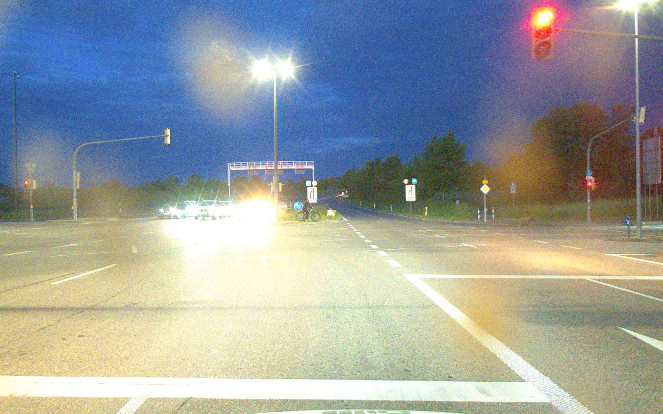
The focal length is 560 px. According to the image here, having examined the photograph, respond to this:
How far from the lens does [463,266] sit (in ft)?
46.4

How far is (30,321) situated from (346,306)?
168 inches

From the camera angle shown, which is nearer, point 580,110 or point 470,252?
point 470,252

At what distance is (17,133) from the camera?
5005 cm

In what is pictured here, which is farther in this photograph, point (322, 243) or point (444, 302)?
point (322, 243)

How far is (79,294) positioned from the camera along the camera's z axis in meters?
9.35

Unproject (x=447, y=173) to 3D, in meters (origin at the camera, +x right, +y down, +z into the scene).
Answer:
(13.40, -3.50, 67.86)

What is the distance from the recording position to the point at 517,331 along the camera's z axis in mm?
6815

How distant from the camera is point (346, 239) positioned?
24533mm

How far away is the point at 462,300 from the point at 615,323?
230cm

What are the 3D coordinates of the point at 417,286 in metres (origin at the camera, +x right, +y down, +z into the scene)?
(1.49, 1.48, 10.35)

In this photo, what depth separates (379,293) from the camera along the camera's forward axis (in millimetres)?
9592

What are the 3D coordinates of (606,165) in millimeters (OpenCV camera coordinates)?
(26292, -3601, 54455)

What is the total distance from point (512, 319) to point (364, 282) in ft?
13.2

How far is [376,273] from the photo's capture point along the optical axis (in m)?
12.4

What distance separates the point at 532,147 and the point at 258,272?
51107mm

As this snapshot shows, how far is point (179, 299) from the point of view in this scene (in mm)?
8958

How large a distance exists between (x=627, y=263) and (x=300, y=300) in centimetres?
1022

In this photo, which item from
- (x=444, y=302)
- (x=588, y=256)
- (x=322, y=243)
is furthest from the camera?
(x=322, y=243)

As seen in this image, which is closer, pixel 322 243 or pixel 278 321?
pixel 278 321

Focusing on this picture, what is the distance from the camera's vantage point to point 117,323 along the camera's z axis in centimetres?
709

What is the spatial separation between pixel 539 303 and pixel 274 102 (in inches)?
1395

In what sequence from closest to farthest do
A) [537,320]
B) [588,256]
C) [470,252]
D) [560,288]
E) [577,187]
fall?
[537,320]
[560,288]
[588,256]
[470,252]
[577,187]
